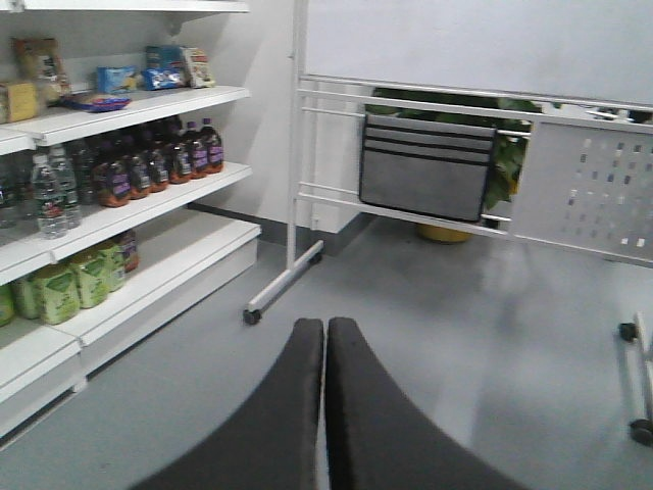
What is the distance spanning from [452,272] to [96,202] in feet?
4.668

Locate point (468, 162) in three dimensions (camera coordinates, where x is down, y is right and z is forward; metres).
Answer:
(-0.197, 0.426, 1.492)

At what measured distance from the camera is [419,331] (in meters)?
1.752

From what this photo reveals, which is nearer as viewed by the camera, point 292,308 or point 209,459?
point 209,459

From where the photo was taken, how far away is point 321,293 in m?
1.952

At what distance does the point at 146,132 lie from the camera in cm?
165.4

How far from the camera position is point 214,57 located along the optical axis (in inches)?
82.57

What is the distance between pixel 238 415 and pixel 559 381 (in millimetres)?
1707

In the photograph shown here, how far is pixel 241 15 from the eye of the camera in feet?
6.497

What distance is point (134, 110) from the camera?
56.35 inches

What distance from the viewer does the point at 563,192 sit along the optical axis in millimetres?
1433

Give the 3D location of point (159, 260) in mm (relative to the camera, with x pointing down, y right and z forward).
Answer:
(110, -575, 1771)

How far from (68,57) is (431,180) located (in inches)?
46.69

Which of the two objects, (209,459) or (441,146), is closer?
(209,459)

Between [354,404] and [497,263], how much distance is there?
2.336m

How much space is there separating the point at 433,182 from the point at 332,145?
0.595m

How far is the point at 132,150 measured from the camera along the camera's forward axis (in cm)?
158.0

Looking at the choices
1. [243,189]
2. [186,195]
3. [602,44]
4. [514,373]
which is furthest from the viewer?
[243,189]

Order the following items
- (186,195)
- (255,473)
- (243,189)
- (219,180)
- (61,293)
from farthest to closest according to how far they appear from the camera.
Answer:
(243,189) > (219,180) > (186,195) > (61,293) > (255,473)

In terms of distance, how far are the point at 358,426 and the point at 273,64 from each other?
2.057 metres

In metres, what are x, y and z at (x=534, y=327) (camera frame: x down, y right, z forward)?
(0.350, 0.751, 1.817)

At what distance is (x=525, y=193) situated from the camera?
57.87 inches
